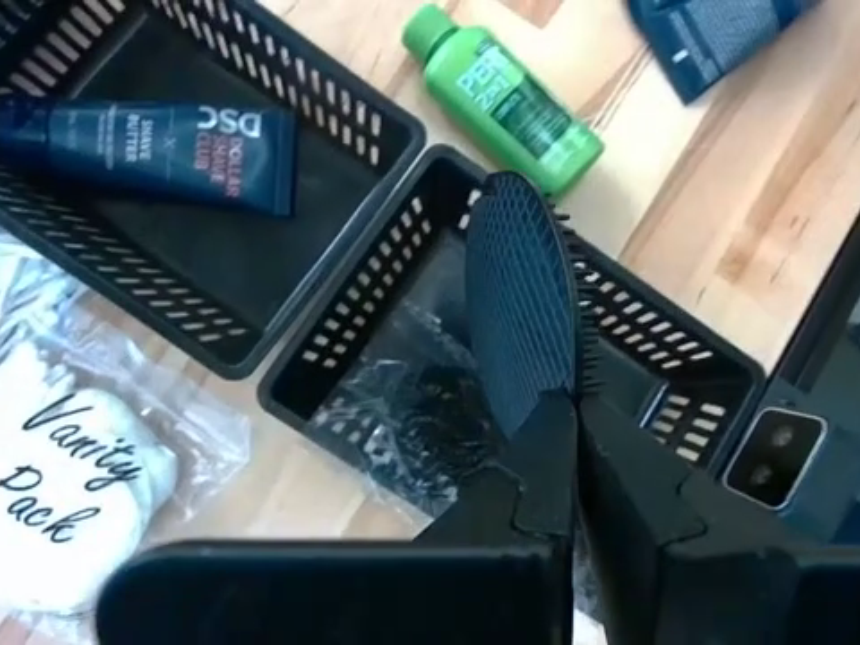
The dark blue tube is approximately 3.4 cm in width.
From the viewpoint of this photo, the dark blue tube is 22.4 cm away.
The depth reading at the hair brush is 12.9 cm.
